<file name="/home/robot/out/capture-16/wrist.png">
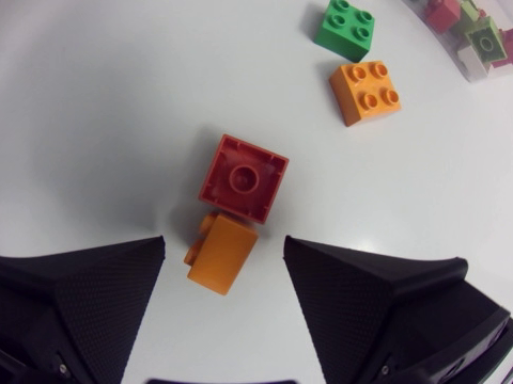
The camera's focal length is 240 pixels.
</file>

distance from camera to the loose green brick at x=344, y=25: 111 mm.
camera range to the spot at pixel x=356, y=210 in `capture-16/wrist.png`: 133 mm.
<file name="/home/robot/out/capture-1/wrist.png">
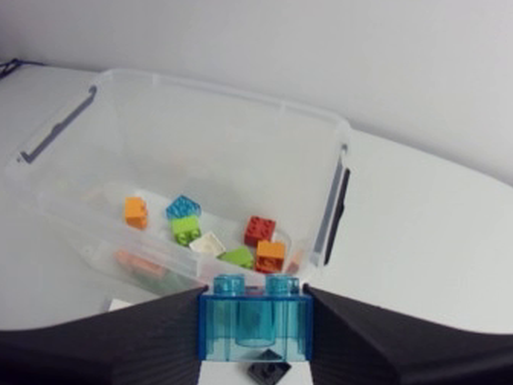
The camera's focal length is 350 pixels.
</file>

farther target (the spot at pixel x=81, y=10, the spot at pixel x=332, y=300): The spot at pixel x=81, y=10.
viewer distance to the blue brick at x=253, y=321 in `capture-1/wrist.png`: 92 mm.
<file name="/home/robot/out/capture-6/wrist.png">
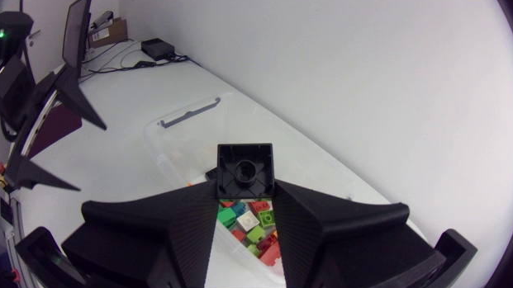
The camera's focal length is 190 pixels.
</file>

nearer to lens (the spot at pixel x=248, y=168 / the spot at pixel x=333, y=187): The spot at pixel x=248, y=168.
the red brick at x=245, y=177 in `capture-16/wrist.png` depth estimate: 112 mm.
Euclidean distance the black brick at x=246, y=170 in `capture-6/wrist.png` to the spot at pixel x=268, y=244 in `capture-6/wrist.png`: 242 mm.
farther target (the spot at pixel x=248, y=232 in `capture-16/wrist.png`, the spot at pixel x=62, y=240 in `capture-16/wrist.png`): The spot at pixel x=62, y=240 in `capture-16/wrist.png`.
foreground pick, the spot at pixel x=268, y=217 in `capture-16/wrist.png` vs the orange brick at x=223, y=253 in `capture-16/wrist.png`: The orange brick at x=223, y=253 in `capture-16/wrist.png`.
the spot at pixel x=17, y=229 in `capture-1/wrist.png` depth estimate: 412 mm.
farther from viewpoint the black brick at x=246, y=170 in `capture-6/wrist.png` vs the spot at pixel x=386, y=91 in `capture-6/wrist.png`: The spot at pixel x=386, y=91 in `capture-6/wrist.png`.
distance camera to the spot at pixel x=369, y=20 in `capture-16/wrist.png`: 108 mm.
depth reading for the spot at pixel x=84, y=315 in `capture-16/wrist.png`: 44 mm.
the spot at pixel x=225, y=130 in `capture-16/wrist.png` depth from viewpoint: 127 mm.
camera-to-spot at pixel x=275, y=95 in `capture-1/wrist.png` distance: 615 mm.
